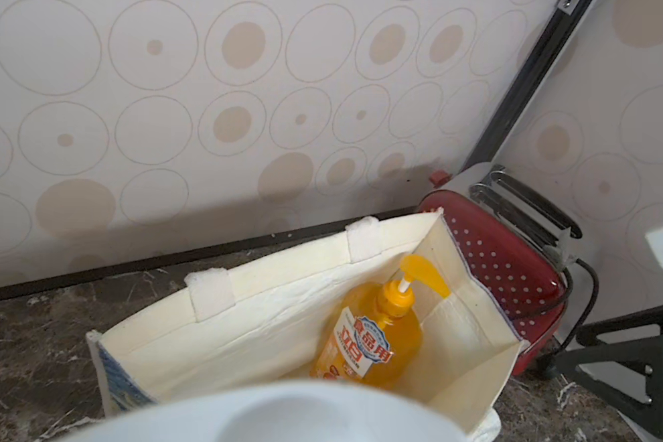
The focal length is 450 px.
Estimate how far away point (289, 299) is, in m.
0.427
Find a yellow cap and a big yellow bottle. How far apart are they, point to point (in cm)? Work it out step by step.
Yellow cap: pixel (418, 268), depth ≈ 44.4 cm
Big yellow bottle: pixel (374, 335), depth ≈ 47.7 cm
Offset in the image plane ≈ 7.7 cm
Depth offset = 47.7 - 44.4 = 3.3 cm
Total distance = √(offset in the image plane² + depth offset²) = √(7.7² + 3.3²) = 8.4 cm
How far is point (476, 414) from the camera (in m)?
0.371
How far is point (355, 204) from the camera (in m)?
0.898
